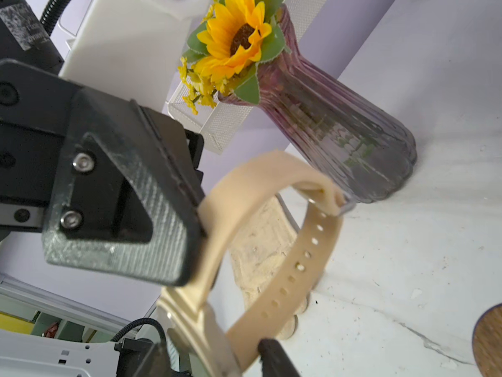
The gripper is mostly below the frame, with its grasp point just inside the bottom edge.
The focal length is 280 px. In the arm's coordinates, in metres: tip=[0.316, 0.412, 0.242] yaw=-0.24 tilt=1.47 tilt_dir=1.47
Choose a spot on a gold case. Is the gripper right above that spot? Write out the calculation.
Gold case: pixel (208, 350)
Spot straight below the gripper: below the image
Offset right in the image ≈ 0.021 m
Offset up in the image ≈ -0.012 m (as if seen from straight overhead; perspective puts the point's pixel above the landing spot)
Image right, in the arm's axes = (cos(yaw), sin(yaw)) = (cos(-0.24), sin(-0.24)) = (0.971, -0.238)
Image up, in the arm's axes = (-sin(yaw), cos(yaw)) = (0.238, 0.971)
Move = offset right · image right + offset up · image up = 0.021 · (0.971, -0.238) + (-0.012) · (0.238, 0.971) = (0.018, -0.017) m
New position = tip + move = (0.316, 0.412) + (0.018, -0.017) = (0.334, 0.395) m
Distance to move = √(0.018² + (-0.017)²) = 0.025 m
Lined up (within 0.02 m)? 0.025 ≥ 0.02, so no
